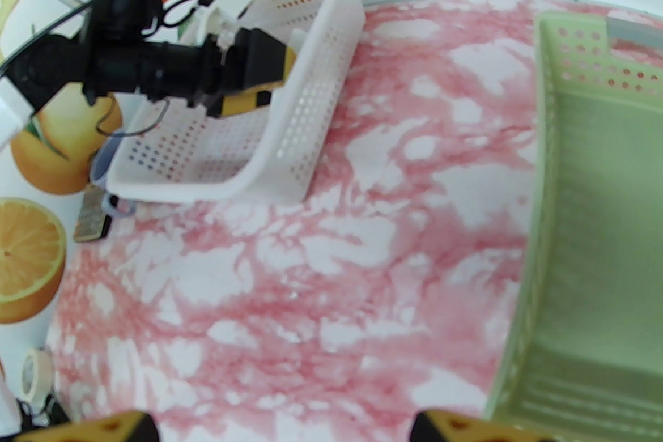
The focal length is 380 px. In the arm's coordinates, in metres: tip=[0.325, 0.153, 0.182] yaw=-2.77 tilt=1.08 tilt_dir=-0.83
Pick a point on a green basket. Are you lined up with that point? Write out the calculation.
Green basket: pixel (595, 260)
Spot straight below the gripper: (436, 425)
Gap right in the picture: about 0.136 m
Gap up in the picture: about 0.082 m
Picture right, in the arm's axes = (cos(yaw), sin(yaw)) = (cos(-2.77), sin(-2.77)) = (-0.932, -0.363)
Picture up, in the arm's axes = (-sin(yaw), cos(yaw)) = (0.363, -0.932)
Move = gap right * picture right + gap up * picture up = 0.136 * (-0.932, -0.363) + 0.082 * (0.363, -0.932) = (-0.097, -0.126) m
Goal = tip + move = (0.325, 0.153) + (-0.097, -0.126) = (0.228, 0.027) m
Distance to move = sqrt((-0.097)^2 + (-0.126)^2) = 0.159 m
Lined up (within 0.02 m)? 0.159 >= 0.02, so no
